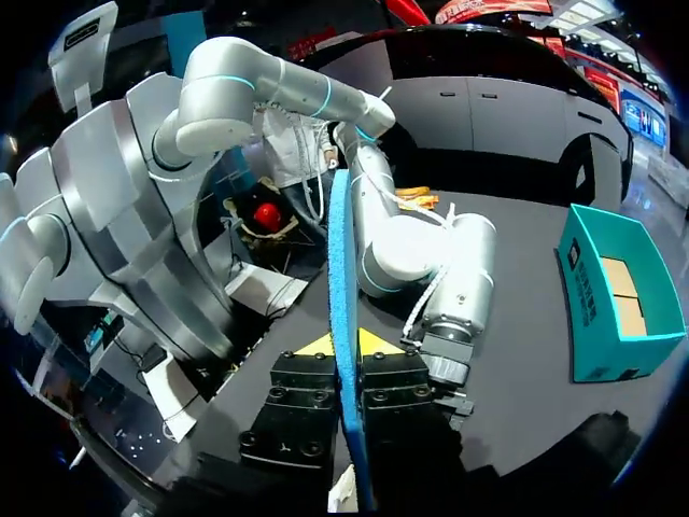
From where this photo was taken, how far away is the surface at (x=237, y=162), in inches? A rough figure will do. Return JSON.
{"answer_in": 76}

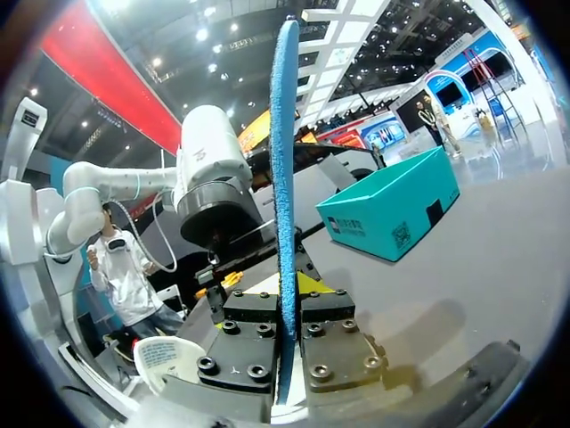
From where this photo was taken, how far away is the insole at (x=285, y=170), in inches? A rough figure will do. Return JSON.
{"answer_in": 3}

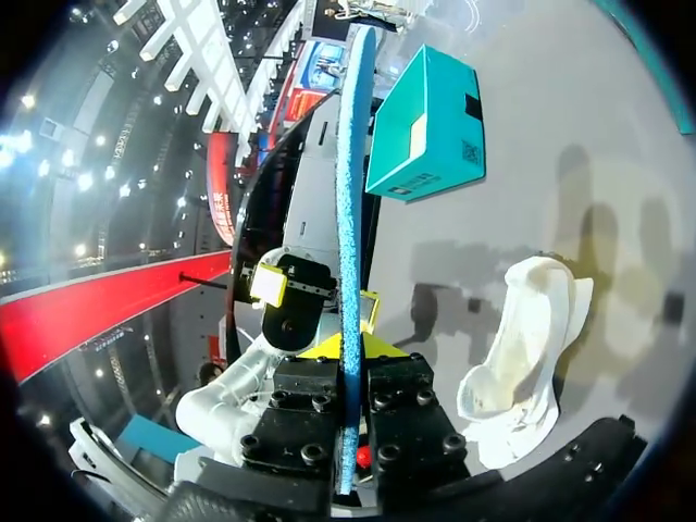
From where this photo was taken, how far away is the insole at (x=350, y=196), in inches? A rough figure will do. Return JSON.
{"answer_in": 3}

